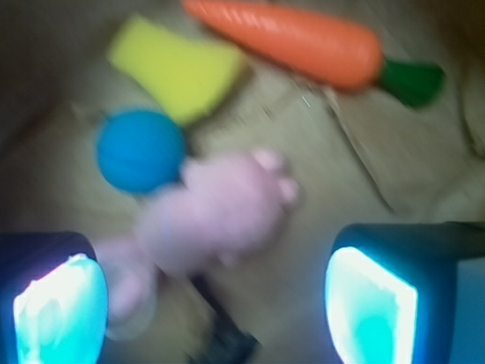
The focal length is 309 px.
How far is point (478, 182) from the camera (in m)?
0.135
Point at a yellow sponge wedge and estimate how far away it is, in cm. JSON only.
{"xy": [178, 66], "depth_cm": 14.2}
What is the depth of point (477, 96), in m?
0.136
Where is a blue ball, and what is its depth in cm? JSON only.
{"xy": [140, 150], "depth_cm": 13.1}
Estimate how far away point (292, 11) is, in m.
0.138
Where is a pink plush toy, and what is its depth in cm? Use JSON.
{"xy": [220, 210], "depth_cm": 12.5}
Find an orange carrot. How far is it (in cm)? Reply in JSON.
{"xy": [294, 34], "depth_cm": 13.7}
